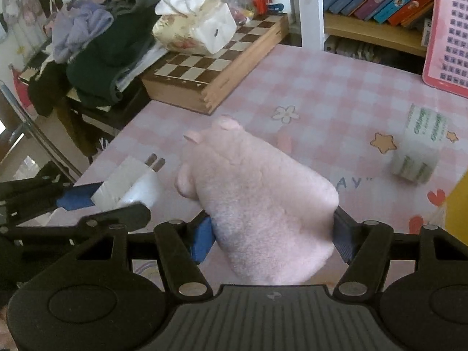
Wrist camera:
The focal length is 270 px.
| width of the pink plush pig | 5.3 cm. |
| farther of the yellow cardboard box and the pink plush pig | The yellow cardboard box. |
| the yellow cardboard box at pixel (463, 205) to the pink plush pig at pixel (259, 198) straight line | 16.8 cm. |
